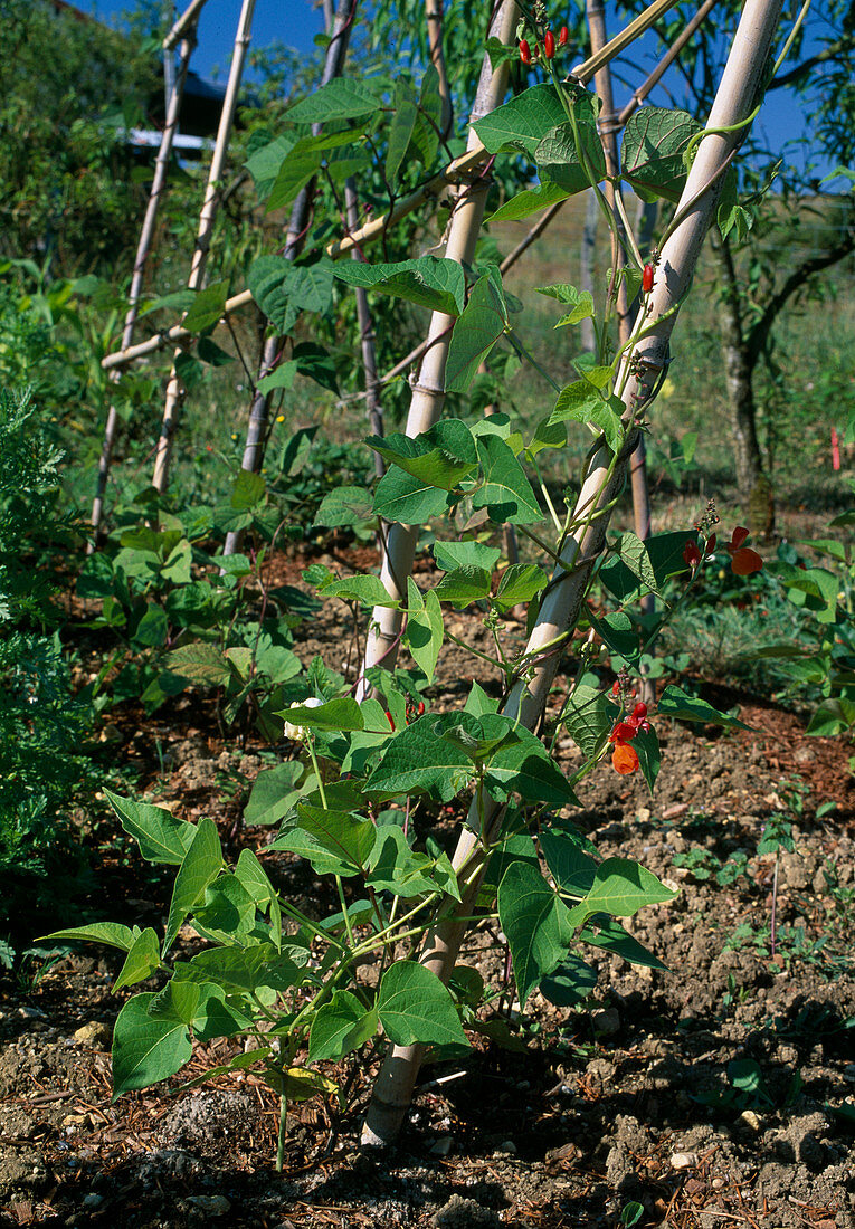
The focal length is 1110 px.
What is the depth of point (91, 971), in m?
1.370
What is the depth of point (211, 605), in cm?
180.6
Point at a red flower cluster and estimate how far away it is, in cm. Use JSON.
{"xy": [732, 548], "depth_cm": 106.8}
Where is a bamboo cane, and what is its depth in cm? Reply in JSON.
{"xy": [142, 265], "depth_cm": 233.0}
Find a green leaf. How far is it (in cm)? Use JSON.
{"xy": [532, 924], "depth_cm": 96.5}
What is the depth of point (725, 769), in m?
1.912
